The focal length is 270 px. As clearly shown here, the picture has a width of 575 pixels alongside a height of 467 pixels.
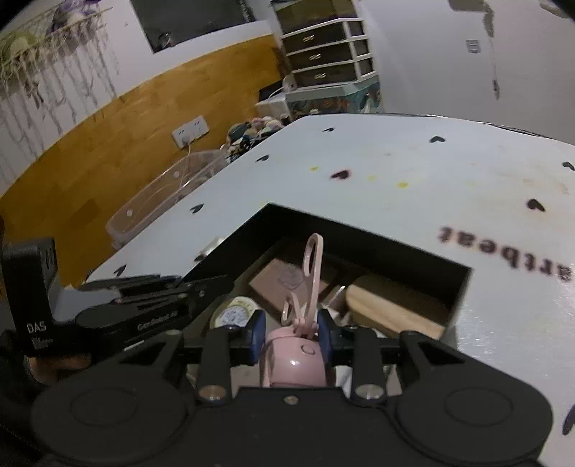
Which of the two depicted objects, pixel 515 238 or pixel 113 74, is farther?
pixel 113 74

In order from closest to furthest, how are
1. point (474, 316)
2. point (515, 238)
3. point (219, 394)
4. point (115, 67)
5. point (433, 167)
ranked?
point (219, 394) → point (474, 316) → point (515, 238) → point (433, 167) → point (115, 67)

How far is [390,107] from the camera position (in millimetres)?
1063

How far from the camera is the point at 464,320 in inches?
6.98

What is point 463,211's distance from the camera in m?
0.26

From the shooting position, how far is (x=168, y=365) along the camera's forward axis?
0.07 metres

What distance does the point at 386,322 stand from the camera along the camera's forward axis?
176 mm

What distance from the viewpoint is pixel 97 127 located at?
0.73m

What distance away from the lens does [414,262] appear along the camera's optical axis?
16.9 centimetres

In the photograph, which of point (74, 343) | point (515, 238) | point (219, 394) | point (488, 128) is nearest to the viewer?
point (219, 394)

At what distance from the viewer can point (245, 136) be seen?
99.0 centimetres

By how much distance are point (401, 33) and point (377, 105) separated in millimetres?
373

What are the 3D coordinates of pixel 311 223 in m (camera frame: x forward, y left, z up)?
(0.232, -0.015, 0.022)

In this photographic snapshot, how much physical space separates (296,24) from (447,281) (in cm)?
121.2

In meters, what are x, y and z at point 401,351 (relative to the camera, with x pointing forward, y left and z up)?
(0.080, -0.037, -0.035)

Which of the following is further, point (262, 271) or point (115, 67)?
point (115, 67)

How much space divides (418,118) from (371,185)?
10.88 inches

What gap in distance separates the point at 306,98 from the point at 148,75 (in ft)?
2.24

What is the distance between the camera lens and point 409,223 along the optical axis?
10.84 inches

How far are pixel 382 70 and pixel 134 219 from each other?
3.830 ft

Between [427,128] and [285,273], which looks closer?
[285,273]

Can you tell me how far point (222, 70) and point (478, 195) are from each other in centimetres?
121.7

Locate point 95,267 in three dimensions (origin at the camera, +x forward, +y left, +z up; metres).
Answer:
(0.868, 0.806, -0.077)
